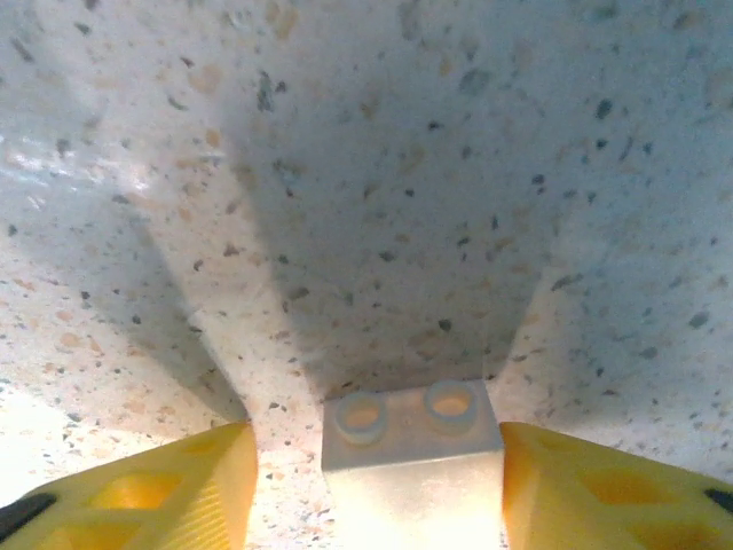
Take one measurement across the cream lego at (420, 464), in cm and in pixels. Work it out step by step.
Real span ~ 3.1 cm
Endpoints: (322, 464), (503, 464)
Span in the image = 503 - 322 = 181 px
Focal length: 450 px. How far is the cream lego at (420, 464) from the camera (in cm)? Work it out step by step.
Distance from the camera = focal length * real span / span in the image = 450 * 3.1 / 181 = 7.7 cm
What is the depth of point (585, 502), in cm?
6.0
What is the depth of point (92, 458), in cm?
9.7
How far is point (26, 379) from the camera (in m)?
0.082
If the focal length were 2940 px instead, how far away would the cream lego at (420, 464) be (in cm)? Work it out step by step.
Distance from the camera = focal length * real span / span in the image = 2940 * 3.1 / 181 = 50.4 cm
